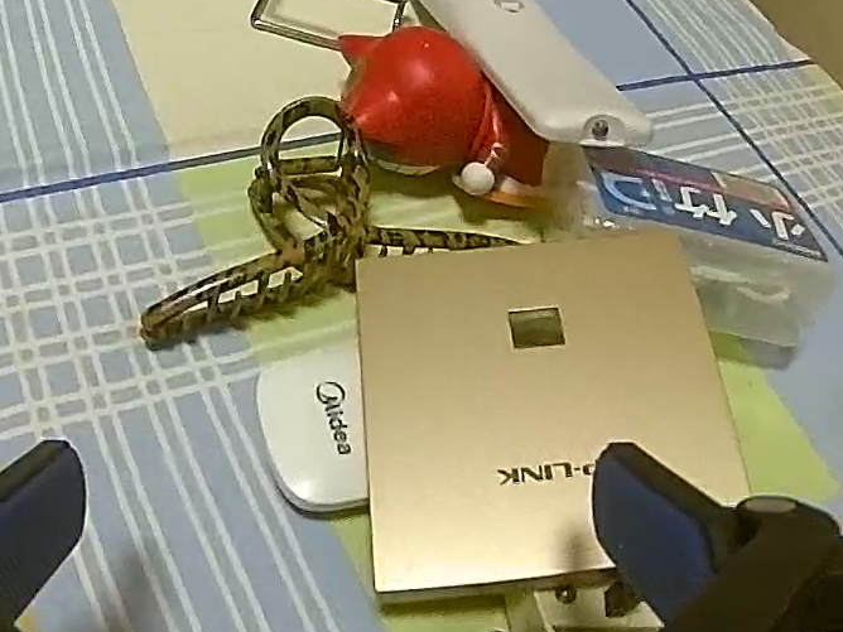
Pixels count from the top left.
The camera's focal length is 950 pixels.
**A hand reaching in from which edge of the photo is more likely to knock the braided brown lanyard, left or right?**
Left

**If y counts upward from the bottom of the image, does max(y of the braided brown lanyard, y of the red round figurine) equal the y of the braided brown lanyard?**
No

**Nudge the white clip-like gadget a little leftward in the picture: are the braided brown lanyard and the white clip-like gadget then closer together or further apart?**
Closer together

